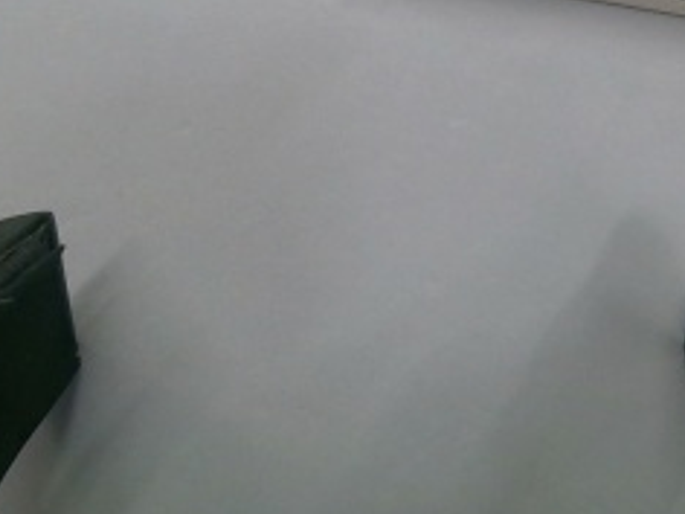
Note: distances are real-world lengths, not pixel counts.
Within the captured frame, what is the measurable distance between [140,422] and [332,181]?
0.159ft

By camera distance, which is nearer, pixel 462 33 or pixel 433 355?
pixel 433 355

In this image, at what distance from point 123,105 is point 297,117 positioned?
3.1 cm

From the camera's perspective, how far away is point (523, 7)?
12.3cm

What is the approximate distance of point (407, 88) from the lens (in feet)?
0.376

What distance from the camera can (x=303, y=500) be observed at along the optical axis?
88 mm

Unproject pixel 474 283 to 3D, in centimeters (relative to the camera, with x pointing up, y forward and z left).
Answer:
(-0.4, 10.1, -2.1)

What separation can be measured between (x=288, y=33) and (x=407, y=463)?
80 mm

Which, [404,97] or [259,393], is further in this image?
[404,97]

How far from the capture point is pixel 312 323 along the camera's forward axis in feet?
0.320

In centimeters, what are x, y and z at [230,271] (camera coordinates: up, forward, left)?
(-0.2, 10.1, 1.8)

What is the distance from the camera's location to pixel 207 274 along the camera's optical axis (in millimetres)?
100

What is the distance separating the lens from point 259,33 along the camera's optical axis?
0.390 ft

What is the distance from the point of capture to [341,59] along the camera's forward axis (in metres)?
0.117

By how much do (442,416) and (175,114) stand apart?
6.8 cm

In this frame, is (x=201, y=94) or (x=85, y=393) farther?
(x=201, y=94)

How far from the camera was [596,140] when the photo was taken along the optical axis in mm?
111

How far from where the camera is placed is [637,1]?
4.74 inches

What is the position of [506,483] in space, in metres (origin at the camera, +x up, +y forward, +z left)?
(-0.032, 0.089, -0.023)

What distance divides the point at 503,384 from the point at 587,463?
0.052 ft

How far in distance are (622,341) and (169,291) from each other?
0.071 meters
